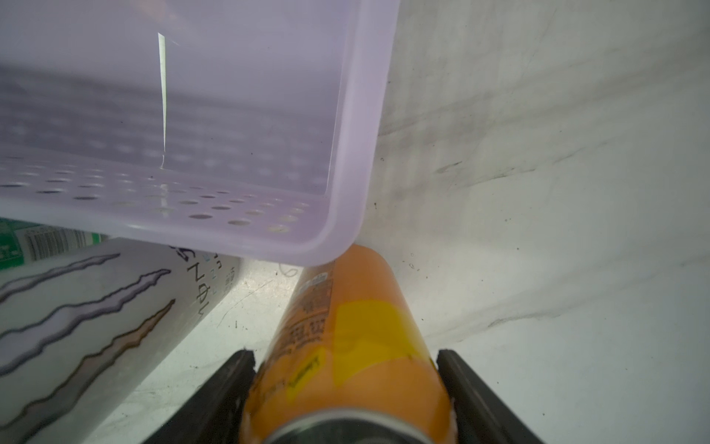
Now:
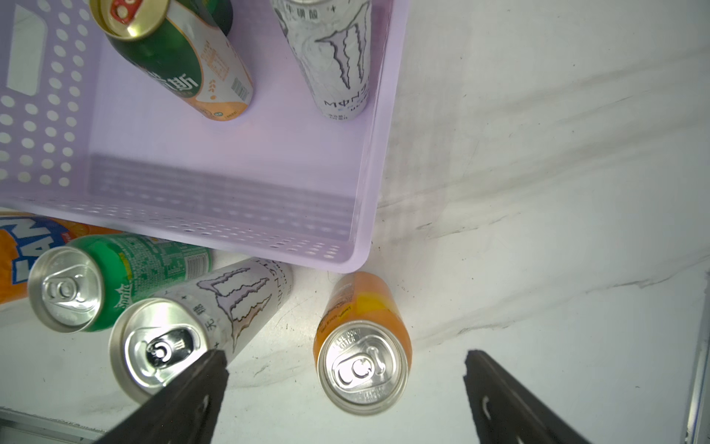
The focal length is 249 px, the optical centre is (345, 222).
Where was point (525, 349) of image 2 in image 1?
[580, 343]
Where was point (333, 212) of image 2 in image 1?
[299, 145]
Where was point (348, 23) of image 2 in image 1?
out of view
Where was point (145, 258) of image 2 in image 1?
out of view
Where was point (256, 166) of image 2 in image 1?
[154, 61]
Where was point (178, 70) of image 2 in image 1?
out of view
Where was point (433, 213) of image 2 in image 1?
[465, 145]
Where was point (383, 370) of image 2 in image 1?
out of view
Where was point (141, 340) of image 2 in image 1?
out of view
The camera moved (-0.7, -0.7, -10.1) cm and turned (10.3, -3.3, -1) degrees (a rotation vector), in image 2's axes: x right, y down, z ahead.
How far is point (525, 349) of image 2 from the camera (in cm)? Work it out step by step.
Same point in image 1: (580, 343)
Lens distortion: small, but non-square pixels can throw off triangulation
Depth ≈ 24.9 cm
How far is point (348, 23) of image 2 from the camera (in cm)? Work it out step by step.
Same point in image 1: out of view, so can't triangulate
Depth ≈ 13.5 cm
